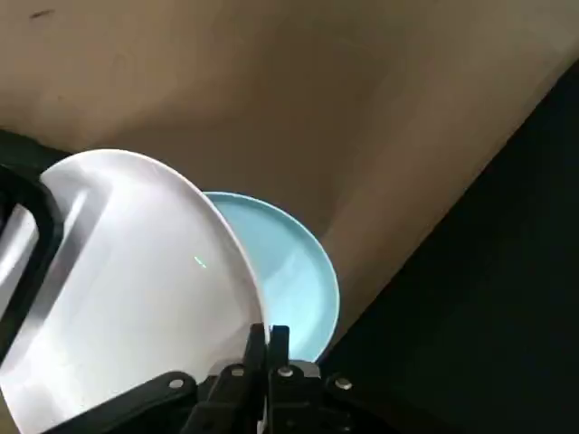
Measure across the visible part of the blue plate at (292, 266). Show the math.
Actual size ~ 13.2 cm
Edges: (253, 198), (326, 346)
Apparent size = sqrt((326 - 253)**2 + (346 - 198)**2) = 165 px
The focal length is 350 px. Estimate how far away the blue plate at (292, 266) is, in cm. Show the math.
Distance = focal length * actual size / apparent size = 350 * 13.2 / 165 = 28.0 cm
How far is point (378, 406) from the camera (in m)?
0.091
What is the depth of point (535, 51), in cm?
48.1
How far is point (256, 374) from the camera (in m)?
0.113
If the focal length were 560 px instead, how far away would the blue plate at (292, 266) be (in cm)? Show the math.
Distance = focal length * actual size / apparent size = 560 * 13.2 / 165 = 44.8 cm
